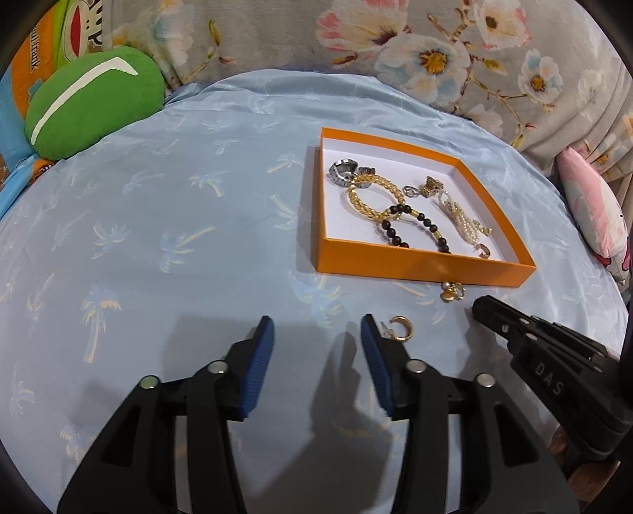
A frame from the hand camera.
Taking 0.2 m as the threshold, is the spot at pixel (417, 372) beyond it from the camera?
No.
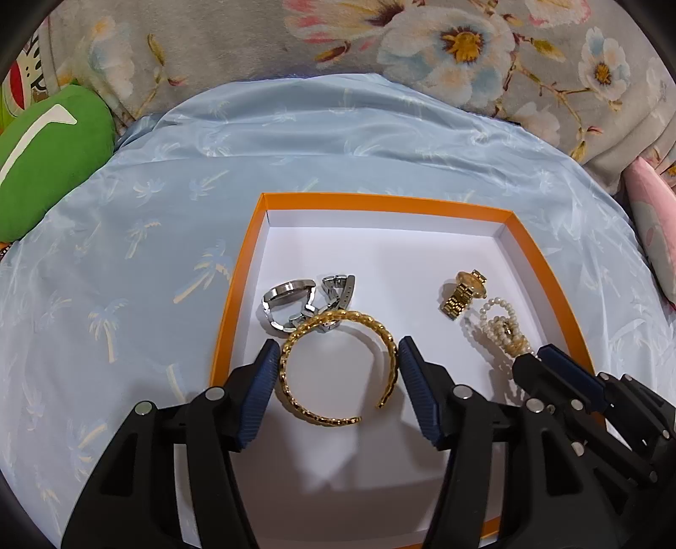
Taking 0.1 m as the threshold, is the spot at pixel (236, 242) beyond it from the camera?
Yes.
